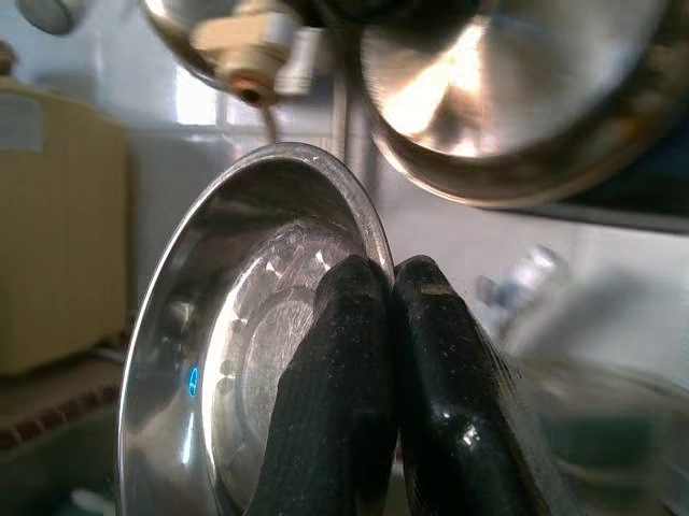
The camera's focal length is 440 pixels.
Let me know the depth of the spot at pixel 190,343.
Roughly 0.190 metres.
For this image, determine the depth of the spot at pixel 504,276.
Close to 0.400 metres.
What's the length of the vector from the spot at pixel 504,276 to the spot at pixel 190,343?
The distance is about 0.301 metres.
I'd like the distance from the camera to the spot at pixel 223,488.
Roughly 0.168 metres.
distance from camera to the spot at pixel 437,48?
About 0.336 metres from the camera.
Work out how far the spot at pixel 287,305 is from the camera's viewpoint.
Somewhere near 0.166 metres.
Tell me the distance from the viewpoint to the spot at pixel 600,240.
It's roughly 0.371 metres from the lens.
